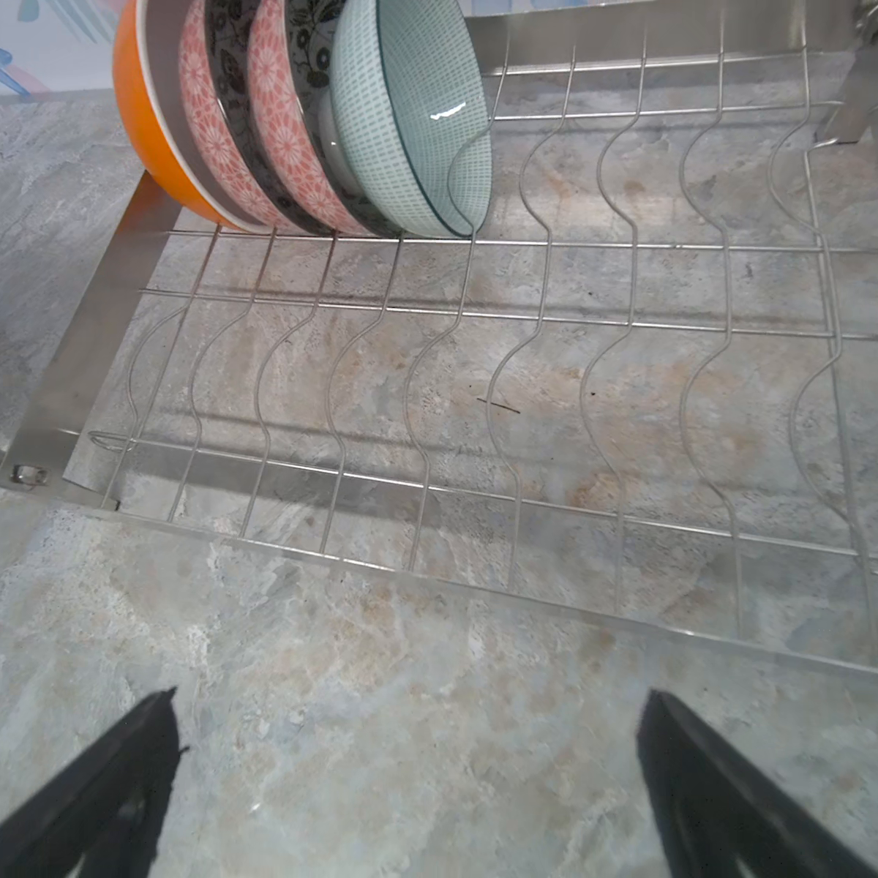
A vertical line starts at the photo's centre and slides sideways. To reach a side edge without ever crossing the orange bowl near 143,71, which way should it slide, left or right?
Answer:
Right.
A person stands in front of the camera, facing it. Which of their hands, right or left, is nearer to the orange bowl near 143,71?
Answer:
Right.
